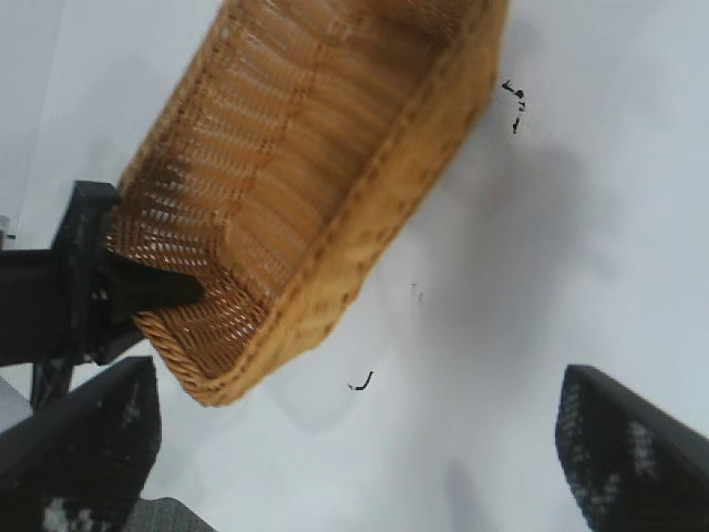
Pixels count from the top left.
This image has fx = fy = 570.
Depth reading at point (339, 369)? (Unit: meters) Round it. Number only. 0.39
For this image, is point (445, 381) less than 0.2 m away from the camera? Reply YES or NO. NO
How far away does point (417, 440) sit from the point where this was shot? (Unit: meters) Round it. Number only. 0.35
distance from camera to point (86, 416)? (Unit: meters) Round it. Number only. 0.09
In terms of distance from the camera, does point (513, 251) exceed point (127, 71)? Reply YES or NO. NO
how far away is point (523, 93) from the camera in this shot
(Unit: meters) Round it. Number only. 0.34
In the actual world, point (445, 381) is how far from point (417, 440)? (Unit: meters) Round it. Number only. 0.04
